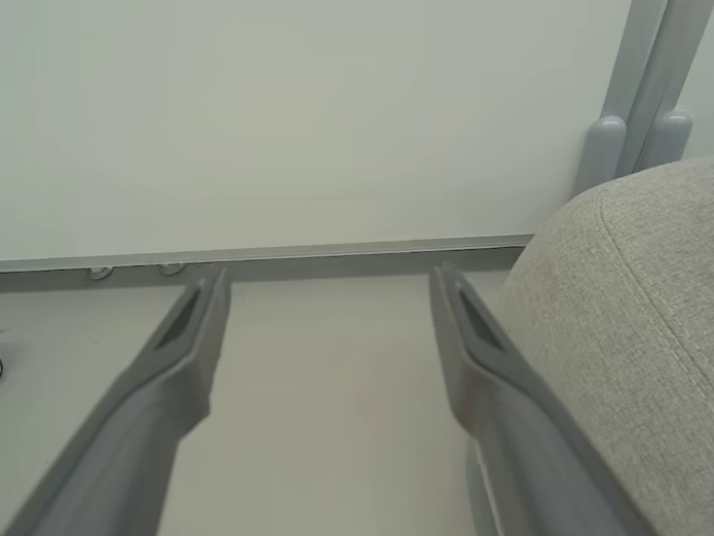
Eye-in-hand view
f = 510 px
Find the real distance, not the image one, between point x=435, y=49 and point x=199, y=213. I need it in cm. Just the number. 33.5
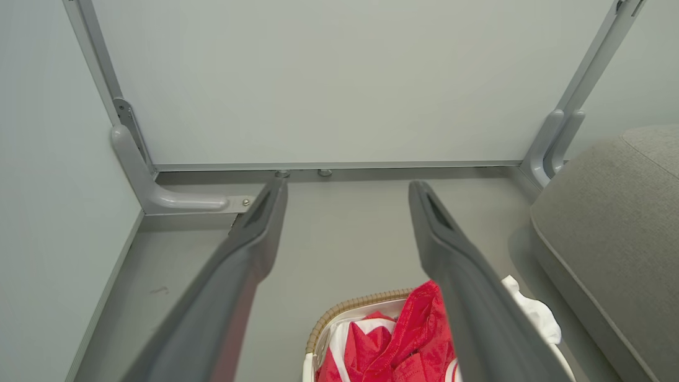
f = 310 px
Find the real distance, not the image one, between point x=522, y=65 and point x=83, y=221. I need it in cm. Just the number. 84.0
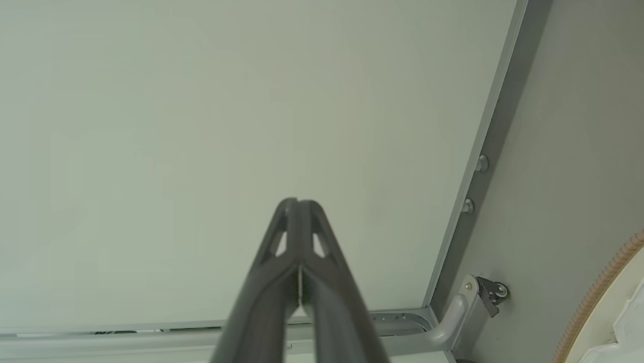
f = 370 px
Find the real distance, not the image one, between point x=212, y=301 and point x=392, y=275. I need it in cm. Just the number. 43.5
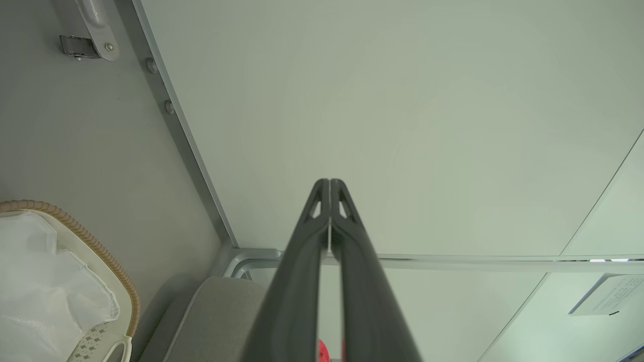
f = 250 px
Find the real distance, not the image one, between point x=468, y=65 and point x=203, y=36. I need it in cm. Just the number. 56.2
